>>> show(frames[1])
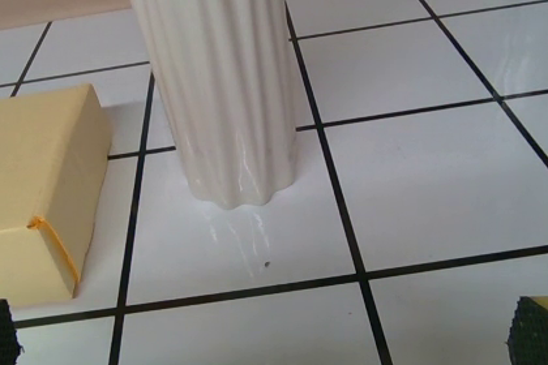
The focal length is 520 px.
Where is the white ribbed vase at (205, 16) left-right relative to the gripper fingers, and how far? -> 1.8 cm left.
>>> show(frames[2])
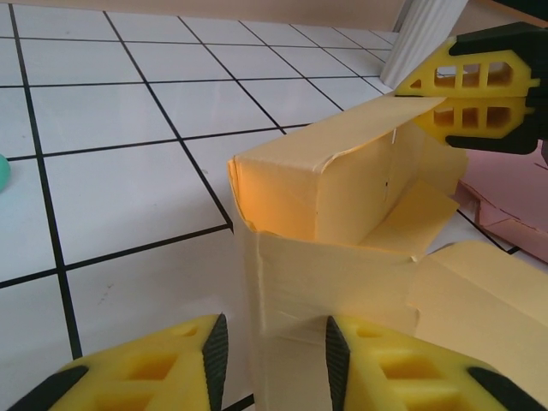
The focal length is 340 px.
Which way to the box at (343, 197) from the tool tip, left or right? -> Going by the photo, right.
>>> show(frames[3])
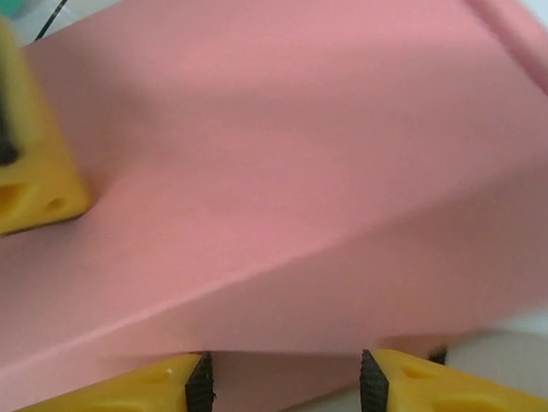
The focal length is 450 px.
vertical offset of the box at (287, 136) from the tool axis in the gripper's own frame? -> A correction of 4.5 cm up.
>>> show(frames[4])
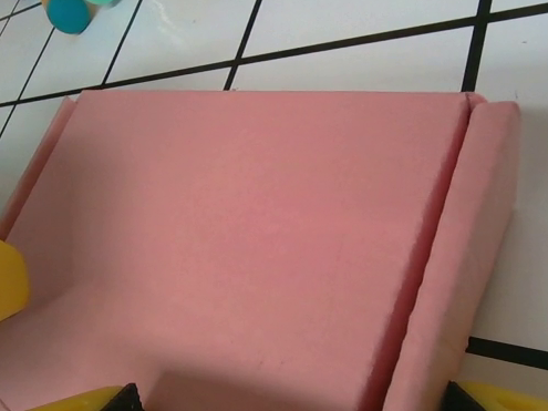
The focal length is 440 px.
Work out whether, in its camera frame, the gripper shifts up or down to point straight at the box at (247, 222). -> Head up to aim at the box at (247, 222).
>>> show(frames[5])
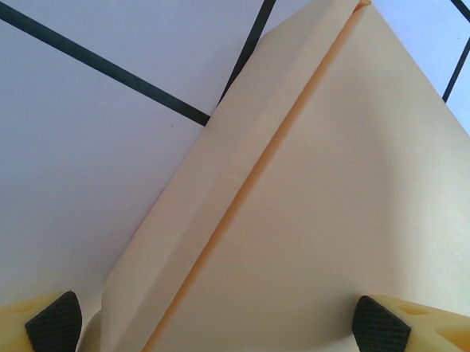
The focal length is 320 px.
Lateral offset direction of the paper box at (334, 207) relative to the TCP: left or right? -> For the paper box at (334, 207), it's right.
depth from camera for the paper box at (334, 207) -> About 8.2 cm.
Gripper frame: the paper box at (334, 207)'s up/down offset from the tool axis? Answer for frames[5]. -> Offset is 3.2 cm up.
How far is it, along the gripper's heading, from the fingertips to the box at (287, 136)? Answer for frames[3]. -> Around 2.0 cm to go.
